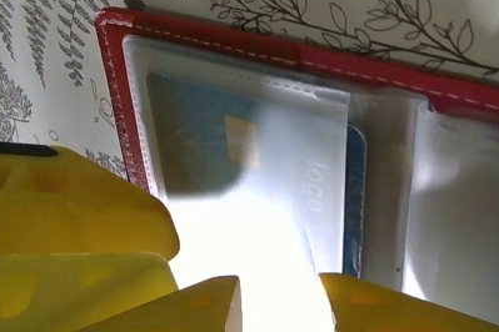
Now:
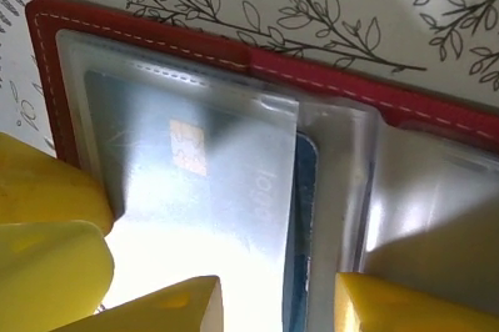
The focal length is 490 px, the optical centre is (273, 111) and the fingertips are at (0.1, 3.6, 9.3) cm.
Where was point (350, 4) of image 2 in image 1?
[443, 6]
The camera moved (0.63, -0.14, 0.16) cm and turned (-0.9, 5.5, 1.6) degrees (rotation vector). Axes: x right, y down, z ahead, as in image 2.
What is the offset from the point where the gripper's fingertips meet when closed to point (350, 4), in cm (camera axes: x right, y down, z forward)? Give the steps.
In image 1: (443, 6)
Lens distortion: small
Without the rotation = (443, 6) rotated by (0.9, -5.5, -1.6) degrees = (389, -3)
Disparity in x = 389 - 350 = 39 px
Pixels from centre = 389 - 273 = 116 px
Depth = (focal length · move right - pixels from centre · move ahead) / disparity = (490 · 0.63 - 116 · 0.16) / 39 = (308.7 - 18.56) / 39 = 290.14 / 39 = 7.4 cm
Right of the camera = (x - centre x) · depth / focal length = (350 - 273) · 7.4 / 490 = 1.2 cm
Down from the camera = (y - centre y) · depth / focal length = (4 - 111) · 7.4 / 490 = -1.6 cm
From the fingertips = (right, down, depth) - fingertips = (1.2, -1.6, 7.4) - (0.1, 3.6, 9.3) = (1.1, -5.2, -1.9) cm
Would closing now pinch that exact spot? no
